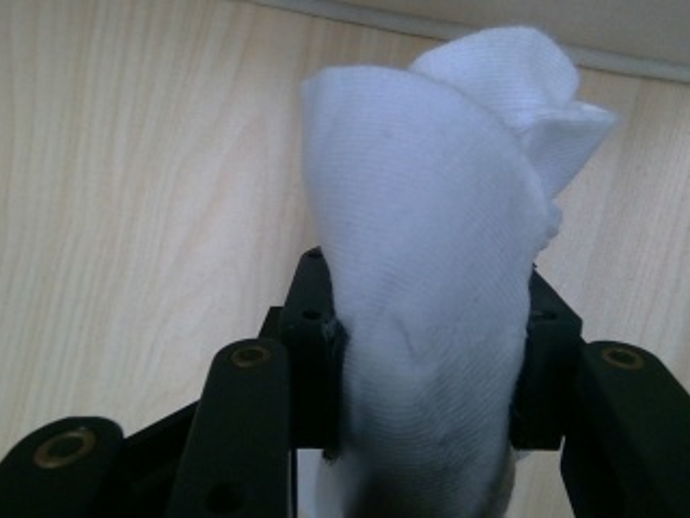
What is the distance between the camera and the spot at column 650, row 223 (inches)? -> 6.0 in
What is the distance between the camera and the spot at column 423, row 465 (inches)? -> 3.0 in
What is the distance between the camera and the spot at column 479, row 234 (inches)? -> 3.0 in
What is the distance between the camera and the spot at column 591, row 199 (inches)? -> 6.2 in
